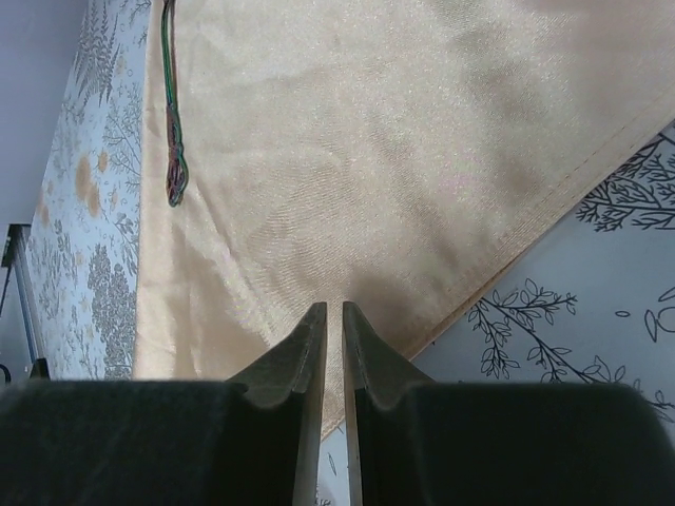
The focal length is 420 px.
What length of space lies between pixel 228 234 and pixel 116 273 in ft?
0.54

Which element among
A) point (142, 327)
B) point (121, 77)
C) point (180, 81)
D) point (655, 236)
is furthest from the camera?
point (121, 77)

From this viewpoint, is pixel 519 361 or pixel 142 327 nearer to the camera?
pixel 519 361

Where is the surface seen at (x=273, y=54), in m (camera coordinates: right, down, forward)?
(-0.031, -0.098, 0.198)

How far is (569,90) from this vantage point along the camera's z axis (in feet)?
0.36

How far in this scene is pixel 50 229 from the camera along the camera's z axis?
47.2 cm

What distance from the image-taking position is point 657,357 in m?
0.10

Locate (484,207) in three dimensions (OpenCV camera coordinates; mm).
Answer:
(45, -15, 126)

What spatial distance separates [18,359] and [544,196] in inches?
28.17

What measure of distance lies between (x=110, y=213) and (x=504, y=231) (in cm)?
32.8

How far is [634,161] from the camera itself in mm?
102

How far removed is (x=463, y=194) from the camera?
0.13 metres

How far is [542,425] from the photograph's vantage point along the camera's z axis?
0.03 metres

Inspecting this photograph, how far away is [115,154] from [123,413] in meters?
0.36

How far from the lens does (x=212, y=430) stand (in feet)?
0.13

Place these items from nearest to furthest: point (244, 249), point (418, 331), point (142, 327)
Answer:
point (418, 331) → point (244, 249) → point (142, 327)

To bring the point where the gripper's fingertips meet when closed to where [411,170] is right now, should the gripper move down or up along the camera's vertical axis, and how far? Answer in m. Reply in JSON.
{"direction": "up", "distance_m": 0.050}

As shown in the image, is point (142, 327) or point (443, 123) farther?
point (142, 327)

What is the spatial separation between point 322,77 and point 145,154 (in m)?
0.16

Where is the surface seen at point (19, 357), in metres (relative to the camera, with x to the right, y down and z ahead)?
(-0.450, 0.142, 0.579)

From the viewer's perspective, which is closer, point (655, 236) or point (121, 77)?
point (655, 236)

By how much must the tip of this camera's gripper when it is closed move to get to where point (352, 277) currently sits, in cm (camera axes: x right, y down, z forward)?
(0.7, -1.1, 1.4)

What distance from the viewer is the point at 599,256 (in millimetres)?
107

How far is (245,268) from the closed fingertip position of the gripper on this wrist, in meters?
0.08

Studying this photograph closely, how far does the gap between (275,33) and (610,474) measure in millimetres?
214

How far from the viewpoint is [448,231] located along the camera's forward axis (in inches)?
5.33

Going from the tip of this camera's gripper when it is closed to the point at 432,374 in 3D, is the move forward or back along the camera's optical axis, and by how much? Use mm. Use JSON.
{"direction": "back", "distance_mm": 67}
